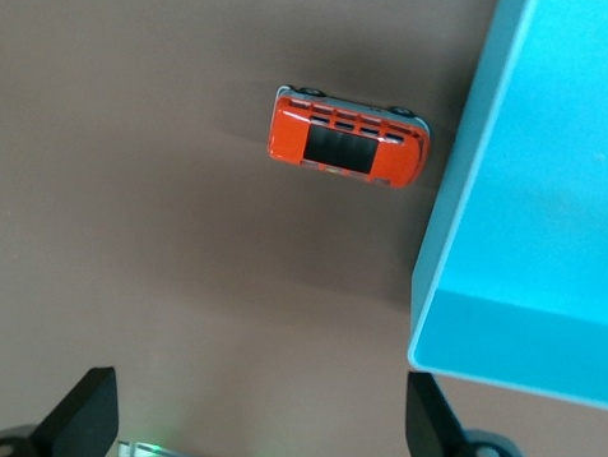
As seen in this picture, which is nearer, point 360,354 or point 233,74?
point 233,74

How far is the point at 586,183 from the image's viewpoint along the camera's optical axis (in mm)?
393

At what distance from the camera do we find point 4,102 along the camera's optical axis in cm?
42.1

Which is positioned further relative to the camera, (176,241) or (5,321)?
(5,321)

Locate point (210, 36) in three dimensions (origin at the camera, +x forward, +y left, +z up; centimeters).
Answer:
(37.5, 7.2, 14.9)

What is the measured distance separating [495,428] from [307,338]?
0.22m

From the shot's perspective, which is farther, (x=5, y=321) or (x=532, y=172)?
(x=5, y=321)

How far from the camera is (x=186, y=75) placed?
0.39 metres

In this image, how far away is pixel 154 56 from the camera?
38.7cm

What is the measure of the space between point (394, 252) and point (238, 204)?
0.14m

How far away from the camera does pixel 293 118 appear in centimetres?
33.9

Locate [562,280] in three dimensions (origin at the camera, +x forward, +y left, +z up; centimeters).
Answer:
(43.5, -22.7, -4.5)

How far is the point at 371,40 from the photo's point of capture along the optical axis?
363 mm

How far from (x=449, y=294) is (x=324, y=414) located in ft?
0.67

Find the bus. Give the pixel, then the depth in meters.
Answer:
[349, 138], 0.340 meters

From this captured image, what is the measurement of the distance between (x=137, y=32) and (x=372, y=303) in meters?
0.31

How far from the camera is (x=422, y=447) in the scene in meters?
0.13

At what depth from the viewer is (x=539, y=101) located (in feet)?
1.21
